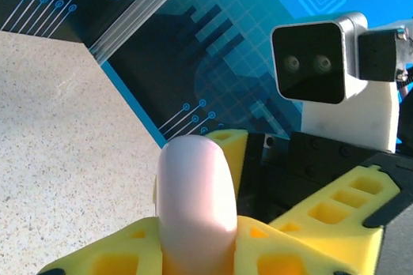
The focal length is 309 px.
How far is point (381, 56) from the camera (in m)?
0.128
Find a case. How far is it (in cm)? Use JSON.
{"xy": [193, 187], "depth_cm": 7.4}
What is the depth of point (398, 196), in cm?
10.1
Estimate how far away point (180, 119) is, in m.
0.772
